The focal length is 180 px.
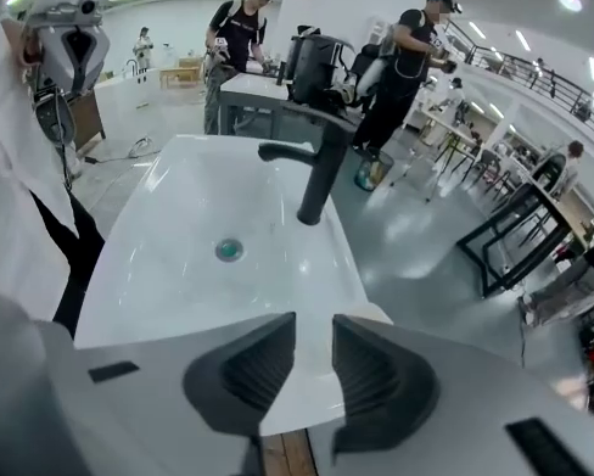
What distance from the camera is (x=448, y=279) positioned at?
0.97m

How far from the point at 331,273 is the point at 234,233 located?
25.0 cm

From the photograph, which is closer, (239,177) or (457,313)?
(239,177)

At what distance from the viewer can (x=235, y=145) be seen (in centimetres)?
46.2

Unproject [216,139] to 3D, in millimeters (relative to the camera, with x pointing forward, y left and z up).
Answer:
(465, 237, 276)

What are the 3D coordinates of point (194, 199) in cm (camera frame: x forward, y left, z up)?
(38.2, 23.1, 8.3)

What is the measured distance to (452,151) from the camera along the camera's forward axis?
204.1 centimetres

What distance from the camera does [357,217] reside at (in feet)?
3.79

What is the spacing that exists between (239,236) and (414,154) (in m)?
2.96

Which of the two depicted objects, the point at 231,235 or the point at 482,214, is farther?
the point at 482,214

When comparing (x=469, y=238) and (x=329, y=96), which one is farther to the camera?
(x=329, y=96)

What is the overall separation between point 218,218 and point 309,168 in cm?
25.7

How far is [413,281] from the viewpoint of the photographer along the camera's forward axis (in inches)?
36.17

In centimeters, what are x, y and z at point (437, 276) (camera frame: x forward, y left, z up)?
(96.5, -88.0, -26.5)

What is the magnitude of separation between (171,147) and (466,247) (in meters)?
1.85

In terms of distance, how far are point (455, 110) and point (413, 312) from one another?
4.23 meters

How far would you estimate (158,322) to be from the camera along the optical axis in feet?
0.68

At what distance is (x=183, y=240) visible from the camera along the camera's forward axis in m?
0.35

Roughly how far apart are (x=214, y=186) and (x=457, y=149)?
3.39m

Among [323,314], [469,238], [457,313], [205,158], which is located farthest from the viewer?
[469,238]

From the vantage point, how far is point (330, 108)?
2.03m

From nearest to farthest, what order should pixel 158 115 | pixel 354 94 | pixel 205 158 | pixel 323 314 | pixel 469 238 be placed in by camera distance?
pixel 323 314 → pixel 205 158 → pixel 469 238 → pixel 354 94 → pixel 158 115

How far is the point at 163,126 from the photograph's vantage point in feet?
6.14
